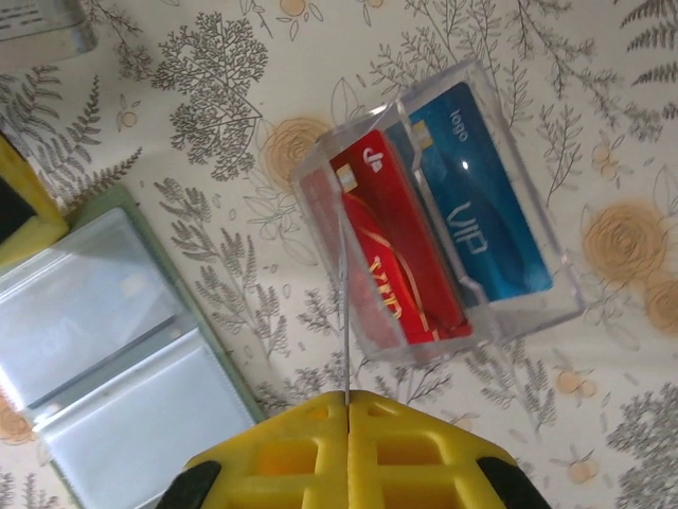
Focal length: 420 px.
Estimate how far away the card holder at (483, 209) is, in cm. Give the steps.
True size ≈ 10.2 cm
Edges: (377, 108), (481, 342)
Size in pixels = √((481 - 377)² + (342 - 108)²) = 256 px
Depth = focal length × true size / size in pixels = 420 × 10.2 / 256 = 16.7 cm
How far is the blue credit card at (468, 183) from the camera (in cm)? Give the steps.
True size ≈ 8.3 cm
Edges: (433, 99), (517, 296)
Size in pixels = √((517 - 433)² + (296 - 99)²) = 214 px
Depth = focal length × true size / size in pixels = 420 × 8.3 / 214 = 16.3 cm
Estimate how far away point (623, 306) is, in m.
0.213
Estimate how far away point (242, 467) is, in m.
0.061
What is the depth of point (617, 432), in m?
0.214
